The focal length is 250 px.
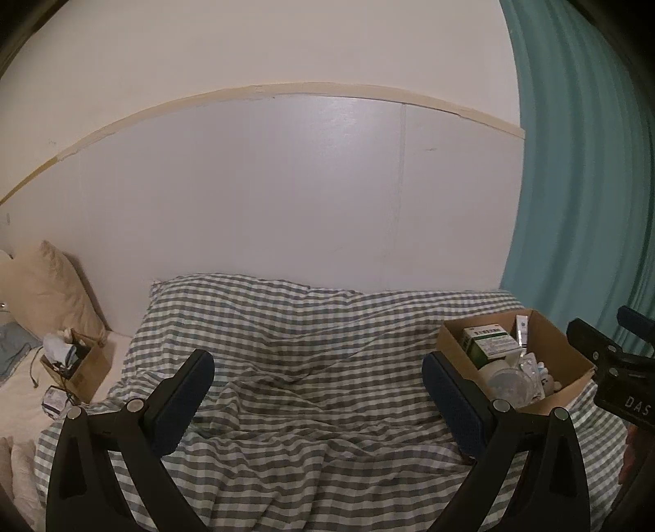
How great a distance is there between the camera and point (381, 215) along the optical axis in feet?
1.53

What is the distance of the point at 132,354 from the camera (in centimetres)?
35.5

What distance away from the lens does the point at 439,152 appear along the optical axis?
0.41 meters

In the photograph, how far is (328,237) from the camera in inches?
19.16

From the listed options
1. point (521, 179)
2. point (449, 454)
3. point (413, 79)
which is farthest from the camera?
point (521, 179)

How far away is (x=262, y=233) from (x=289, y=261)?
3.07 inches

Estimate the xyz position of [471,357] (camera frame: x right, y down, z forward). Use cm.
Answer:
(21.1, 10.7, 28.9)

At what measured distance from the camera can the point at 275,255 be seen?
502mm

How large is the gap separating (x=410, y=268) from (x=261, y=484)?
1.553 feet

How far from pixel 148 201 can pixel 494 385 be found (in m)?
0.68

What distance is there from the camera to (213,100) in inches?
14.15

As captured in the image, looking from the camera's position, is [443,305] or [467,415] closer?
[467,415]

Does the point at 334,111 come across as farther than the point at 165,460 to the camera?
Yes

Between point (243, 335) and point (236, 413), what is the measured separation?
0.15 m

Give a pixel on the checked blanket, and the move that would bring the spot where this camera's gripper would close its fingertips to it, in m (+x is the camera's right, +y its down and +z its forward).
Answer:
(311, 360), offset (-0.012, 0.099, 0.273)

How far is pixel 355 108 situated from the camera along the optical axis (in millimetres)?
376

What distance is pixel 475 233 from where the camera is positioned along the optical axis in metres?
0.48

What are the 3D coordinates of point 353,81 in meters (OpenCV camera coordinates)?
(0.062, -0.363, 0.352)
